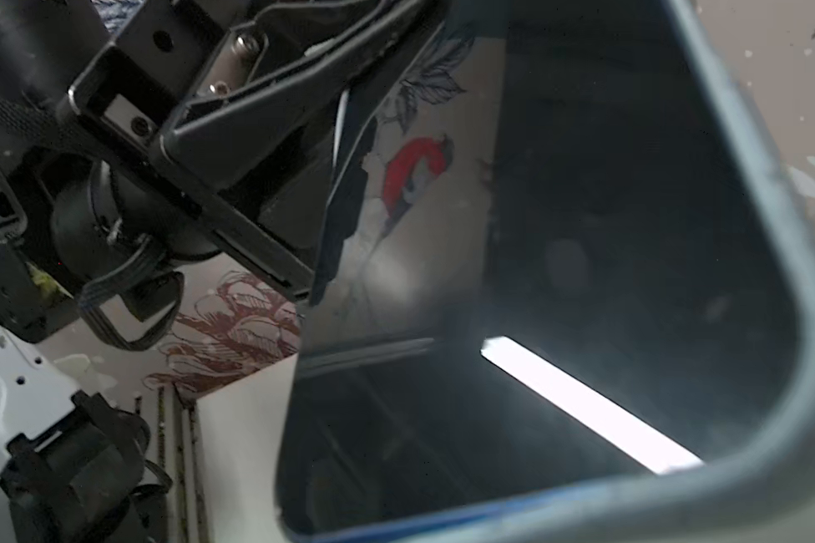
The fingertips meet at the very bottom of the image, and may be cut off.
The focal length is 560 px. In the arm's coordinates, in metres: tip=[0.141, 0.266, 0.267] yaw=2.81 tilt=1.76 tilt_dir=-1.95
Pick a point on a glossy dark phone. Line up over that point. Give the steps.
Glossy dark phone: at (463, 342)
Spot straight below the gripper: (356, 539)
Offset right in the image ≈ 0.023 m
Offset up in the image ≈ -0.010 m, ignoring height (the point only appears above the landing spot because of the viewpoint)
Image right, in the arm's axes = (cos(yaw), sin(yaw)) = (cos(2.81), sin(2.81)) = (-0.946, 0.326)
Image up, in the arm's axes = (-sin(yaw), cos(yaw)) = (-0.326, -0.946)
Move = offset right * image right + offset up * image up = 0.023 * (-0.946, 0.326) + (-0.010) * (-0.326, -0.946) = (-0.018, 0.017) m
Goal = tip + move = (0.141, 0.266) + (-0.018, 0.017) = (0.123, 0.283) m
Length of the move = sqrt((-0.018)^2 + 0.017^2) = 0.025 m
Lined up before the move (within 0.02 m)? 0.025 >= 0.02, so no
